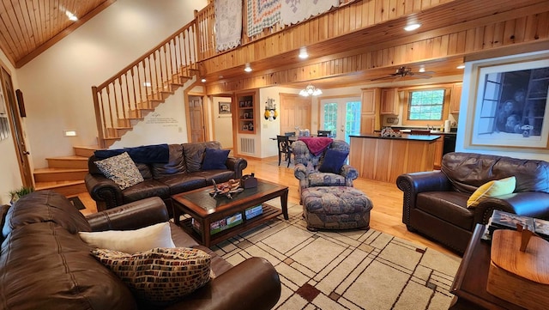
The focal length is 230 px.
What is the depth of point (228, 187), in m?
2.697
